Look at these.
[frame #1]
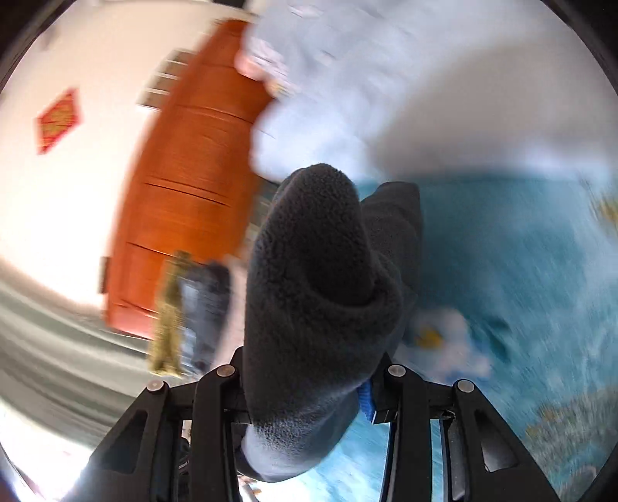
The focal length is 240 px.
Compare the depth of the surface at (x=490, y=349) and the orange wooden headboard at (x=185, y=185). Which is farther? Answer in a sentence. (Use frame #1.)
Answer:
Seen from the camera, of the surface at (x=490, y=349) and the orange wooden headboard at (x=185, y=185) the further one is the orange wooden headboard at (x=185, y=185).
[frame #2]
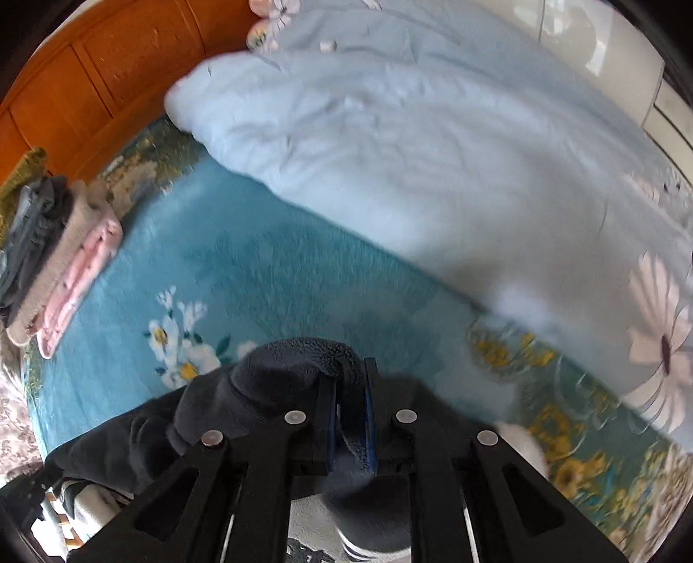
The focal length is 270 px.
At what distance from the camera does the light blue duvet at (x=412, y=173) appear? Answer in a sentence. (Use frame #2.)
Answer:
The distance from the camera to the light blue duvet at (x=412, y=173) is 0.240m.
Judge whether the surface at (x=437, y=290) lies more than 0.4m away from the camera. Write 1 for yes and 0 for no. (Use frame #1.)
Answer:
0
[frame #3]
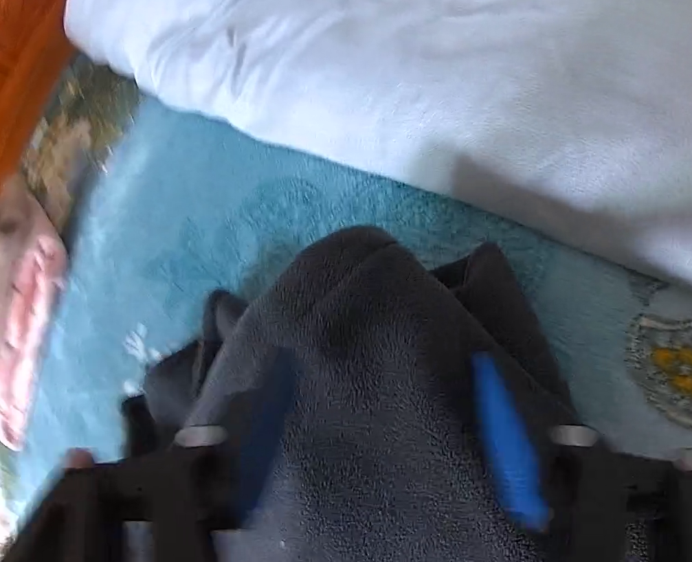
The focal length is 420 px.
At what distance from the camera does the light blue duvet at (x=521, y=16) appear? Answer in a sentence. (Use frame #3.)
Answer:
By my estimate, the light blue duvet at (x=521, y=16) is 0.147m from the camera.
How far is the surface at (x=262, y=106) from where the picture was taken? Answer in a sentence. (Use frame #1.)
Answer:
Relative to the camera, the surface at (x=262, y=106) sits at a depth of 0.854m.
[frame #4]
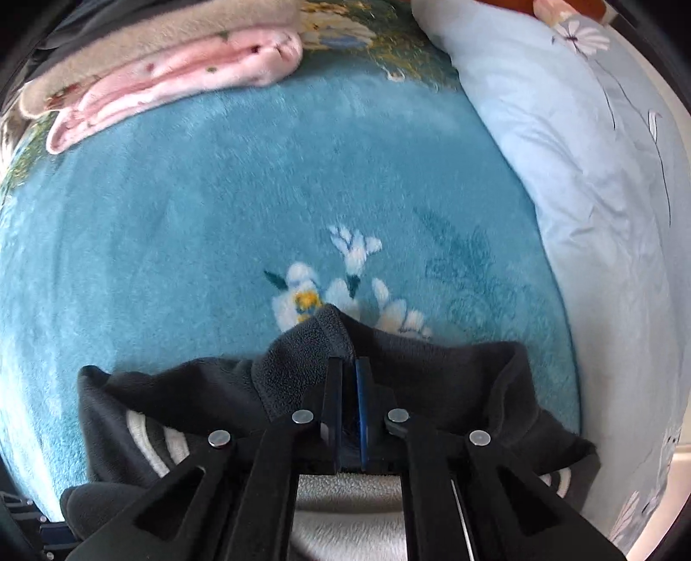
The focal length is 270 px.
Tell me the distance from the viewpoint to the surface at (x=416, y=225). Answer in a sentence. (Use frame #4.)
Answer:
The distance between the camera and the surface at (x=416, y=225) comes out to 0.169m.
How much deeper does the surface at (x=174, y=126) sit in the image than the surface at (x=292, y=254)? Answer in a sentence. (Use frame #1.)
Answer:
The extra depth of the surface at (x=174, y=126) over the surface at (x=292, y=254) is 0.690m.
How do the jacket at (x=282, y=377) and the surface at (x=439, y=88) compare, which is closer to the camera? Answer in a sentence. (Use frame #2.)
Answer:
Of the surface at (x=439, y=88) and the jacket at (x=282, y=377), the one nearer the lens is the jacket at (x=282, y=377).
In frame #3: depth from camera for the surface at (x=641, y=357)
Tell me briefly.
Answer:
The surface at (x=641, y=357) sits 0.131m from the camera.
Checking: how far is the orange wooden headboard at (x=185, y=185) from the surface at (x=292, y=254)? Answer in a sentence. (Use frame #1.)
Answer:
The surface at (x=292, y=254) lies at a distance from the orange wooden headboard at (x=185, y=185) of about 0.956m.
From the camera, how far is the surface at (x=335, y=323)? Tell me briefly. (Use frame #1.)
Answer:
The surface at (x=335, y=323) appears at a camera distance of 0.066m.
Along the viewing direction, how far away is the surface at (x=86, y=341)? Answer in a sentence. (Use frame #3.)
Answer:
By my estimate, the surface at (x=86, y=341) is 0.348m from the camera.
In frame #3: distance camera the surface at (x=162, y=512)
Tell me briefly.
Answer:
The depth at the surface at (x=162, y=512) is 0.062m.
